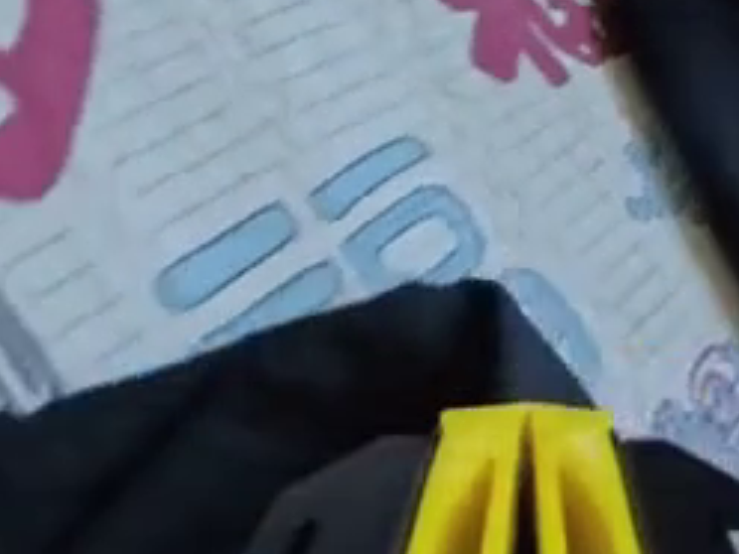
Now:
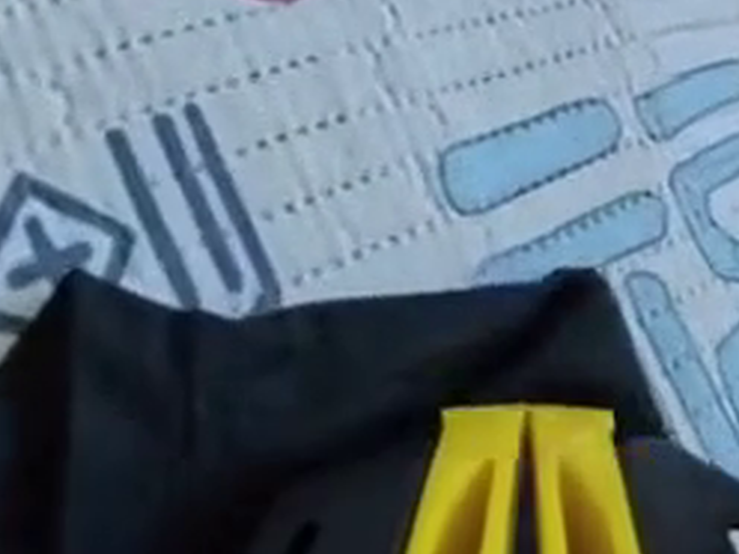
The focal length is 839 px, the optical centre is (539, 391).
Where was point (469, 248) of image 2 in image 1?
[188, 333]
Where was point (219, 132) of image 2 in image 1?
[11, 295]
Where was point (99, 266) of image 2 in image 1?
out of view
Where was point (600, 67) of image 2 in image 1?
[277, 178]
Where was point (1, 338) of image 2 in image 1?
out of view
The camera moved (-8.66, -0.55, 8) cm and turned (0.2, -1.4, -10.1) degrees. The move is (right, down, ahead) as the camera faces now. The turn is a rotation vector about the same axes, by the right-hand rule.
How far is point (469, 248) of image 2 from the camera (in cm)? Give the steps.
Same point in image 1: (188, 333)
Lens distortion: too large to triangulate
Depth ≈ 17.5 cm
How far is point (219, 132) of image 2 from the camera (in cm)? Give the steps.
Same point in image 1: (11, 295)
Lens distortion: too large to triangulate
Depth ≈ 14.7 cm
